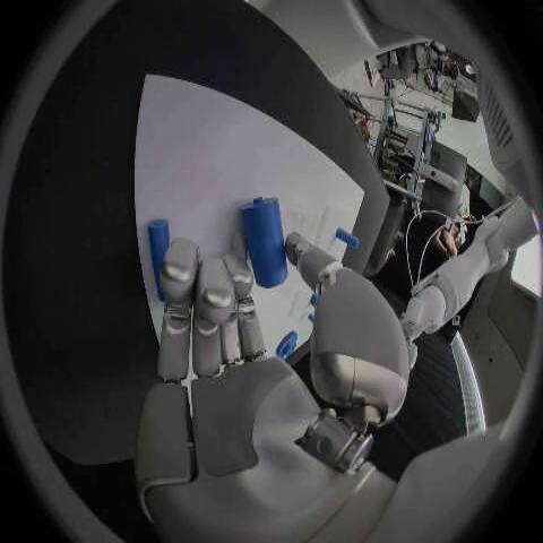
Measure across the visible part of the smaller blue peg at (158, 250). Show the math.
Physical span ≈ 4.7 cm
Edges: (158, 220), (158, 296)
Span in pixels = 296 - 220 = 76 px
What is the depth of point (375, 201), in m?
0.371
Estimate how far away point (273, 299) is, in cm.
22.4
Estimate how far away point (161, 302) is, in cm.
11.5
